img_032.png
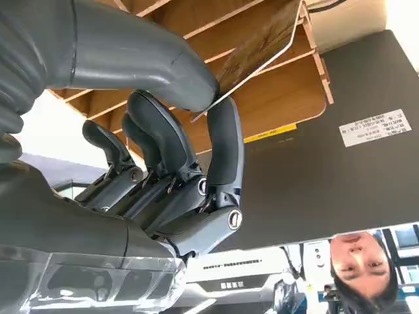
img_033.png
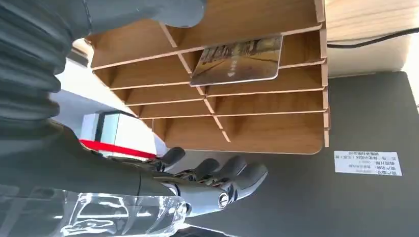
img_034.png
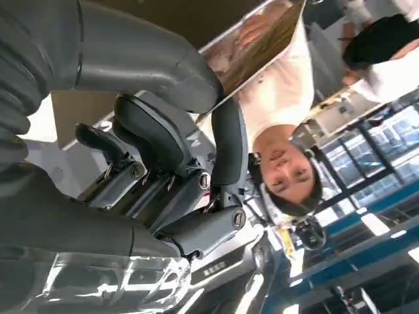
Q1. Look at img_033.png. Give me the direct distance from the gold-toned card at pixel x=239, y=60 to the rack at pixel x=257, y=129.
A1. 5.1in

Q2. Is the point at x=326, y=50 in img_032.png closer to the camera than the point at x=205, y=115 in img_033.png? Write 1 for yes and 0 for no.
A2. 0

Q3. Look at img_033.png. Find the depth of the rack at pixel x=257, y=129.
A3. 10.0in

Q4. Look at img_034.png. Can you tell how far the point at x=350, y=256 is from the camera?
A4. 144.4in

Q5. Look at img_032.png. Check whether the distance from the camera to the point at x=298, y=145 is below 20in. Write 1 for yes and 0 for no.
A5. 1

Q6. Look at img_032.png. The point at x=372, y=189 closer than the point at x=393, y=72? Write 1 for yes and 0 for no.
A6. 1

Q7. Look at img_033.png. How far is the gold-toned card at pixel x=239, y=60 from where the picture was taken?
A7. 5.5in

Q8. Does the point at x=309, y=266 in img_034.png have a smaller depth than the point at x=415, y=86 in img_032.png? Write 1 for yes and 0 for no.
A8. 0

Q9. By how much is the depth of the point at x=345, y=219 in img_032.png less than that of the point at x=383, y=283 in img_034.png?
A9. 109.3in

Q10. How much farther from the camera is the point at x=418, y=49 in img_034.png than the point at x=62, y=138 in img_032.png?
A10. 36.7in

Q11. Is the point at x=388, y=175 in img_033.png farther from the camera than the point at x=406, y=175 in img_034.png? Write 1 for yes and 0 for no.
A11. 0

